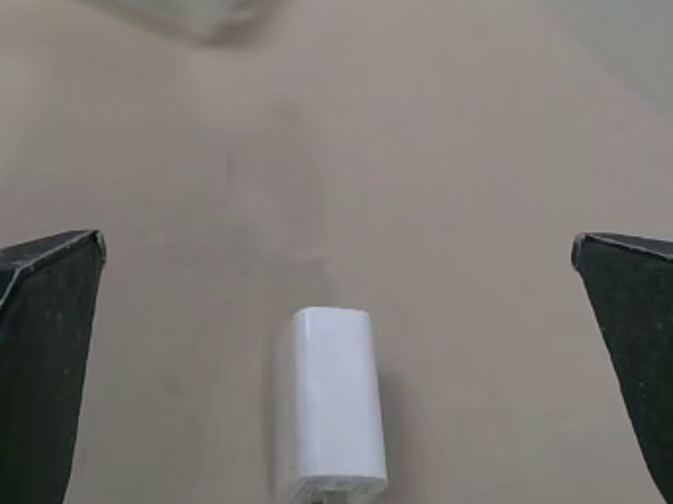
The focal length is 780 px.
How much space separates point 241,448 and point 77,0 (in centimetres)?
17.7

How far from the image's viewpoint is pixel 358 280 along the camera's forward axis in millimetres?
254

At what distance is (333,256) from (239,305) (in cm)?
3.7

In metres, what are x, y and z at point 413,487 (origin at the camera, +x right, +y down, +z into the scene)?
(0.021, 0.065, 0.222)

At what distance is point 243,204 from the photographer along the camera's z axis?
10.22 inches

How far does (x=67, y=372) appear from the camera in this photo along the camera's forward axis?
0.086 m

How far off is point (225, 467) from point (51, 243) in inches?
5.23

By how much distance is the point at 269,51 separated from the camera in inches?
11.59

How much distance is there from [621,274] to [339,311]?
0.123 meters

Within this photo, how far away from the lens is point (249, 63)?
0.289 m

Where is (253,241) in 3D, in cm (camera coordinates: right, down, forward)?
(-2.8, -0.4, 25.4)

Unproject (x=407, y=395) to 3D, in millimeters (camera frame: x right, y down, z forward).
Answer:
(21, 42, 234)

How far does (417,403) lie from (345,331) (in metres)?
0.039

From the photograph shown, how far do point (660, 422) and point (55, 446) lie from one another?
0.212 ft

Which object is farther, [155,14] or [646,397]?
[155,14]

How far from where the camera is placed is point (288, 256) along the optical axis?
254mm

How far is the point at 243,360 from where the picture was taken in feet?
0.757

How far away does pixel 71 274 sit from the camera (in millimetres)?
90

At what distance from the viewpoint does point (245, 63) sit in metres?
0.288

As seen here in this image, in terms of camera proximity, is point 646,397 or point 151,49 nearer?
point 646,397
